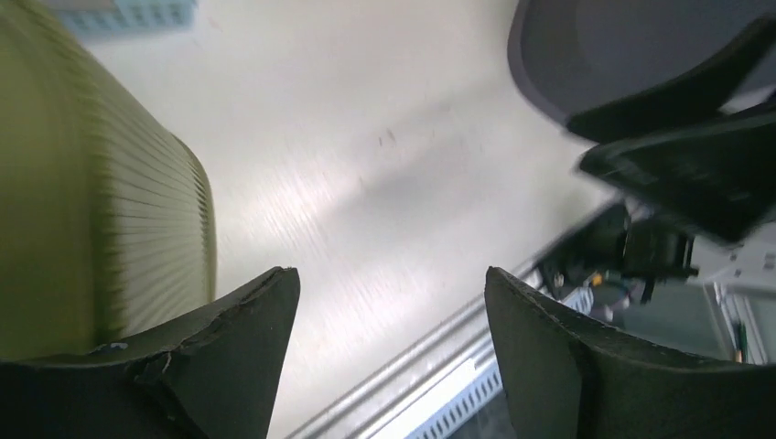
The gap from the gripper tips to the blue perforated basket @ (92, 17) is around 0.357 meters.
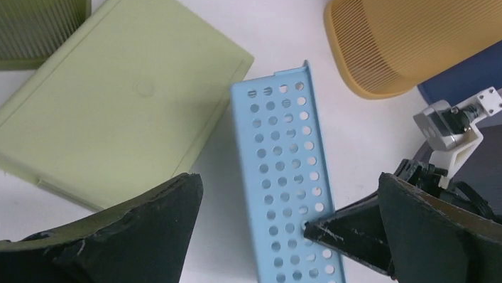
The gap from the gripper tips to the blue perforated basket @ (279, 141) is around 0.149 meters.
